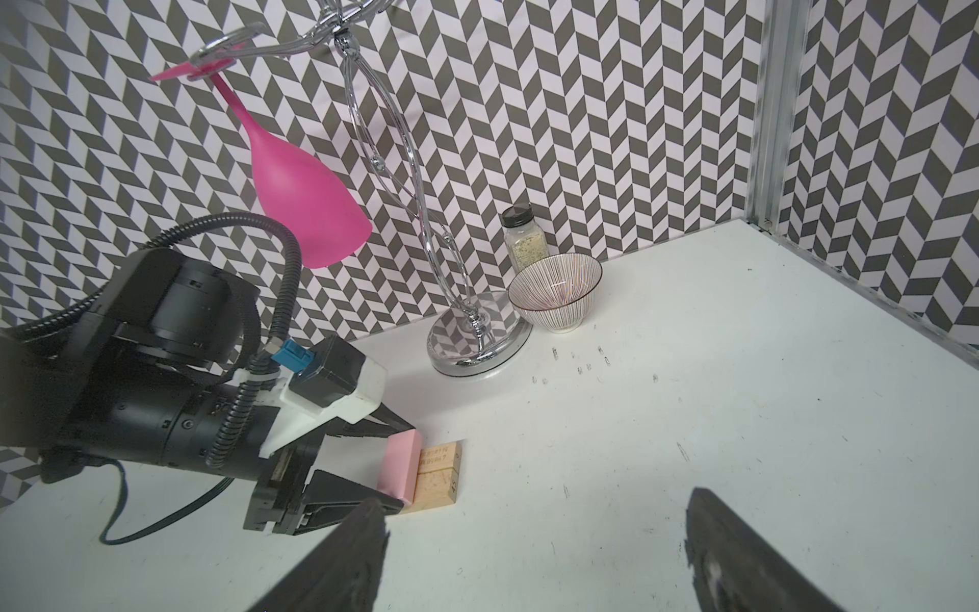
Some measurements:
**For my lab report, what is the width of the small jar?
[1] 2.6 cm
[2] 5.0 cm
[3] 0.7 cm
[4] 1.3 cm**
2

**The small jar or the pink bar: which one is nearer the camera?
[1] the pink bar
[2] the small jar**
1

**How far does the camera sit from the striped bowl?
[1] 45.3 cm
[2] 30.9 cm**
1

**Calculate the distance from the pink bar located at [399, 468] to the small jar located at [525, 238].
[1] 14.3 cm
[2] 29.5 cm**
2

